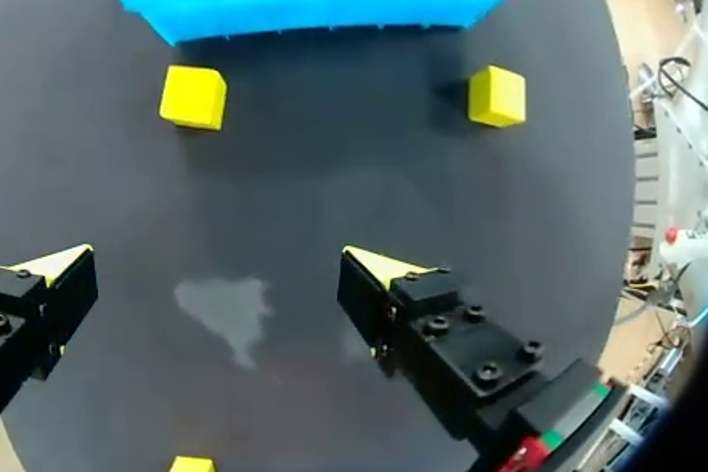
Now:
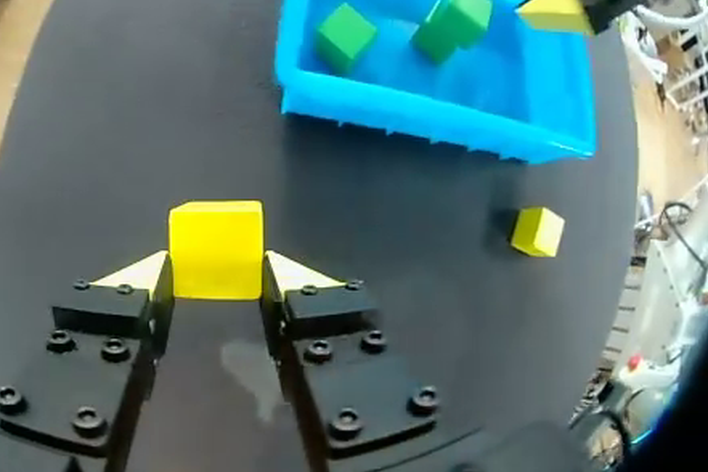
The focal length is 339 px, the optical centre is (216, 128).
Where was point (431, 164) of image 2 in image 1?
[341, 53]
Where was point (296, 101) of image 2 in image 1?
[165, 27]
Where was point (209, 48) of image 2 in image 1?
[101, 12]
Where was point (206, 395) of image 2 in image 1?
[177, 345]
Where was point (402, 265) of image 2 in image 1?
[337, 165]
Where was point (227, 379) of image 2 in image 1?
[190, 323]
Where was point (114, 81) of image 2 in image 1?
[32, 67]
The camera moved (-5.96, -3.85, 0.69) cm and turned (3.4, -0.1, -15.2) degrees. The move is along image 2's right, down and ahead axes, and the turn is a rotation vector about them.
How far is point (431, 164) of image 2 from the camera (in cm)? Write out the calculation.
In image 1: (341, 53)
Lens distortion: too large to triangulate
Depth ≈ 20.0 cm
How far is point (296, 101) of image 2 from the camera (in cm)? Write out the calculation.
In image 1: (165, 27)
Lens distortion: small
Without the rotation = (165, 27) rotated by (-3.4, 0.1, 15.2) degrees = (192, 39)
Shift in x = 192 − 296 = -104 px
Pixels from centre = 192 − 216 = -24 px
Depth = (focal length × move right − pixels from centre × move ahead) / shift = (339 × (-5.96) − (-24) × 0.69) / (-104) = (-2020.44 − (-16.56)) / (-104) = -2003.88 / (-104) = 19.3 cm
